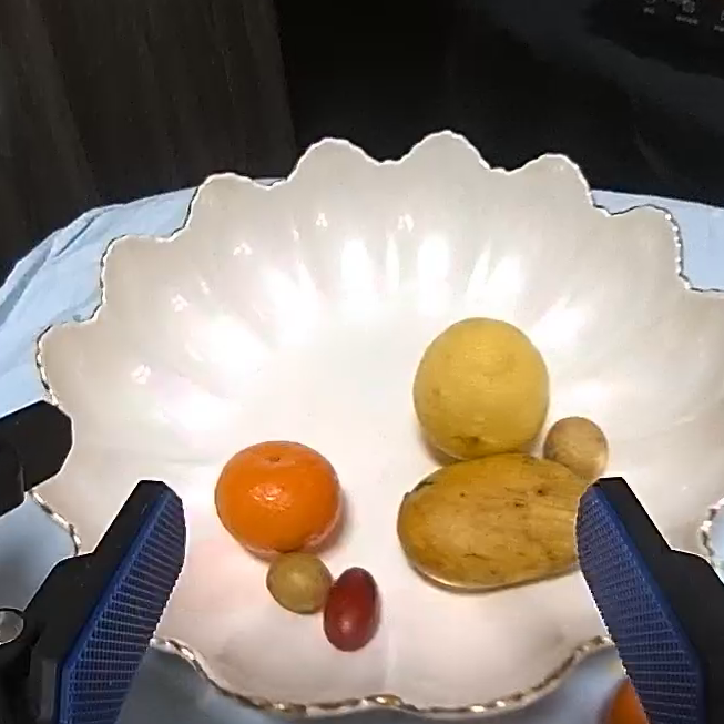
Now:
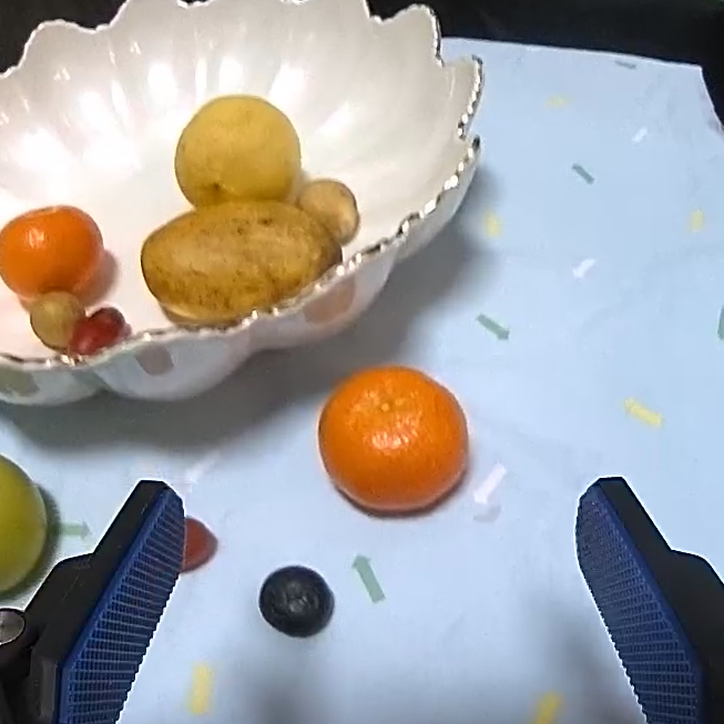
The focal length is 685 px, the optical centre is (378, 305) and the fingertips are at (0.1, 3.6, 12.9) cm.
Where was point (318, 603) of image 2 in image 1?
out of view
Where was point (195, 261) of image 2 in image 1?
[474, 542]
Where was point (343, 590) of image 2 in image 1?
out of view
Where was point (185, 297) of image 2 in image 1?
[459, 576]
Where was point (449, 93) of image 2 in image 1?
[706, 332]
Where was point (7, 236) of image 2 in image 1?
[235, 489]
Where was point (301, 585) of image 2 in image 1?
out of view
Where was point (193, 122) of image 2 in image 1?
[440, 356]
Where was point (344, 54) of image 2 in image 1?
[562, 245]
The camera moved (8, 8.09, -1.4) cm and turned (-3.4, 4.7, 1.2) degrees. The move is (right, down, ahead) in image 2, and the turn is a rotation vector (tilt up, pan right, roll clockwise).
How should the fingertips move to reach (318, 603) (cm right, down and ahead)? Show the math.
Same point in image 1: out of view, so can't triangulate
Depth by eye: about 17.9 cm
Right of the camera: about -1.7 cm
Down from the camera: about 8.4 cm
From the fingertips = (right, down, depth) - fingertips = (-1.7, 8.4, 17.9) - (0.1, 3.6, 12.9) = (-1.8, 4.8, 5.0) cm
If I closed now, would that point be between the fingertips? no
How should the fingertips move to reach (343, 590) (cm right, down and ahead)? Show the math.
Same point in image 1: out of view, so can't triangulate
Depth by eye: about 19.0 cm
Right of the camera: about -1.1 cm
Down from the camera: about 8.4 cm
From the fingertips = (right, down, depth) - fingertips = (-1.1, 8.4, 19.0) - (0.1, 3.6, 12.9) = (-1.2, 4.8, 6.1) cm
If I closed now, would that point be between the fingertips? no
